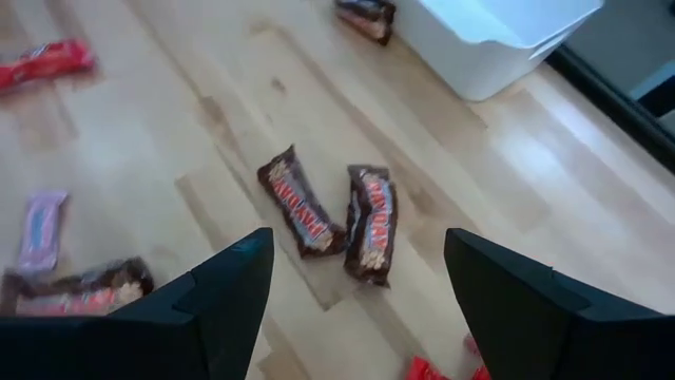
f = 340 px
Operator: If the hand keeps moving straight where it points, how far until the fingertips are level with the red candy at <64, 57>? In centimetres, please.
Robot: 22.7 cm
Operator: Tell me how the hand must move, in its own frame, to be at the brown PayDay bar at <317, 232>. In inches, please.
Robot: 1.0 in left, then 2.4 in down, then 5.0 in forward
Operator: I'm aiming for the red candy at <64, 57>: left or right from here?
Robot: left
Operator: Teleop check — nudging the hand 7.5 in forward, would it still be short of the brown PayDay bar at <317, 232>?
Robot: nope
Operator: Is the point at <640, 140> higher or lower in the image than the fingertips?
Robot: higher
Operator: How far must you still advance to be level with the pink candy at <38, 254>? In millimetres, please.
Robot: 114 mm
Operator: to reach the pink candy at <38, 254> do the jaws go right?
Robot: nope
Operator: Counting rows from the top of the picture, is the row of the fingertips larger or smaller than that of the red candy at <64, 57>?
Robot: larger
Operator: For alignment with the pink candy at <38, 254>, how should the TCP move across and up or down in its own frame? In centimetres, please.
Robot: 22.4 cm left, then 7.1 cm down
